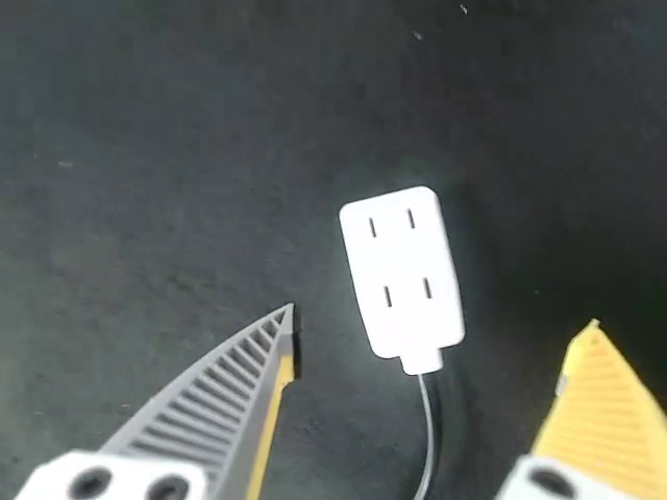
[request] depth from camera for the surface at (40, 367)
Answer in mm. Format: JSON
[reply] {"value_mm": 213}
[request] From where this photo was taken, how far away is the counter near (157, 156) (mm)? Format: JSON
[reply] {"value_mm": 189}
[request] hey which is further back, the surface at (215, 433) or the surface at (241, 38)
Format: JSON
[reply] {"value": "surface at (241, 38)"}
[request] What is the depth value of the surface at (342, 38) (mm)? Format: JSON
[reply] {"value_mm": 164}
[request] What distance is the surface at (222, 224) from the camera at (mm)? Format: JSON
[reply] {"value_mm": 182}
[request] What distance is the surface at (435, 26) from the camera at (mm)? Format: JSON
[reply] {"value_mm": 155}
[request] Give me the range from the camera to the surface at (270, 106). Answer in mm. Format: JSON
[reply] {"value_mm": 174}
